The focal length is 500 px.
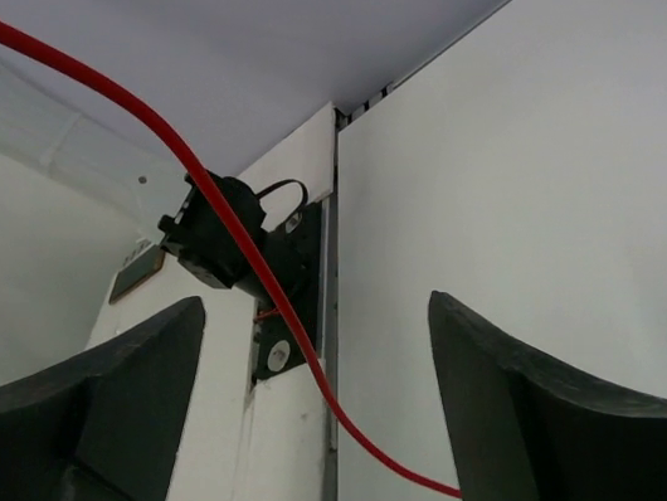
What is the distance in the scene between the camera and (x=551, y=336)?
0.287 meters

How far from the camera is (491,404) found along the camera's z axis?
0.094m

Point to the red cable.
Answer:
(258, 262)

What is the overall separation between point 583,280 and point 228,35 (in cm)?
51.5

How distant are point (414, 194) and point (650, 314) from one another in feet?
0.752

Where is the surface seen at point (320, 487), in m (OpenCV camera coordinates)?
(-0.009, 0.167, 0.353)

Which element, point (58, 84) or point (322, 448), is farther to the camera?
point (58, 84)

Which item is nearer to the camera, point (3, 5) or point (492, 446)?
point (492, 446)

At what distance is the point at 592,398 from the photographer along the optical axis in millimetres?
72

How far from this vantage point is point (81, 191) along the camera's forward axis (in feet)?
1.267

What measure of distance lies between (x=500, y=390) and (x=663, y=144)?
0.935ft

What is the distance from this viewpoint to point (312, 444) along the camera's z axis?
37.9 cm

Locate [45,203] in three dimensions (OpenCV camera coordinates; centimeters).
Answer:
(-51.2, -8.4, 87.8)

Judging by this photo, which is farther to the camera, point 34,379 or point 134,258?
point 134,258

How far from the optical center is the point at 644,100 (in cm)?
32.4

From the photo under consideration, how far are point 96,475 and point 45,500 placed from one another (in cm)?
1.4

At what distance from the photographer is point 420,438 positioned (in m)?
0.315

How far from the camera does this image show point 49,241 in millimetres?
900
